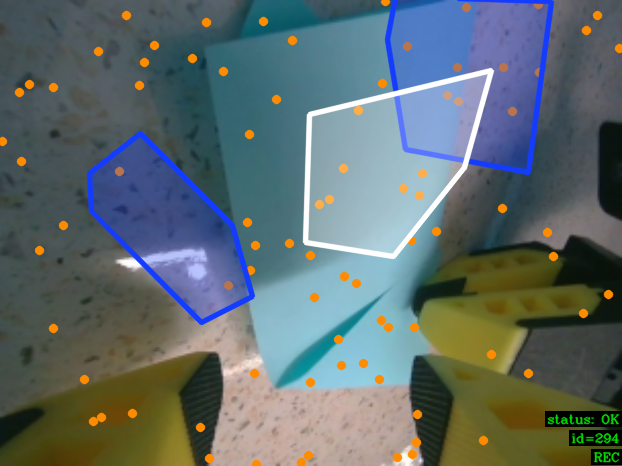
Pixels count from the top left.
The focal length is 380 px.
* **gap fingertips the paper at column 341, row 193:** 51 mm.
